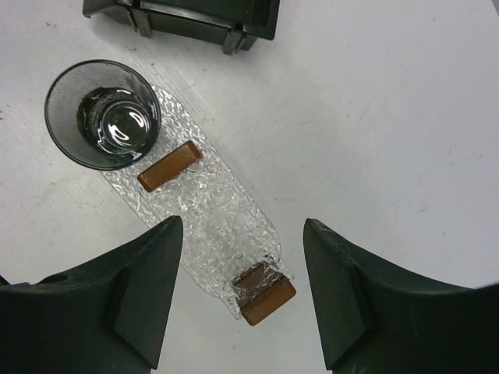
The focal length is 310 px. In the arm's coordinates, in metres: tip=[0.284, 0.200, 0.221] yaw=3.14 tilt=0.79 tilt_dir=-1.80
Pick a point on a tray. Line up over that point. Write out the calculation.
Tray: at (214, 206)
Going straight down, the gripper lands at: (204, 182)
Offset right in the image ≈ 0.012 m
Offset up in the image ≈ -0.029 m
Image right, in the arm's axes = (cos(yaw), sin(yaw)) = (cos(3.14), sin(3.14)) = (-1.000, 0.002)
Image up, in the arm's axes = (-sin(yaw), cos(yaw)) = (-0.002, -1.000)
Move = offset right × image right + offset up × image up = 0.012 × (-1.000, 0.002) + (-0.029) × (-0.002, -1.000) = (-0.012, 0.029) m
New position = tip + move = (0.284, 0.200) + (-0.012, 0.029) = (0.272, 0.229) m
Distance to move = √((-0.012)² + 0.029²) = 0.031 m
Lined up already (within 0.02 m)? 0.031 ≥ 0.02, so no
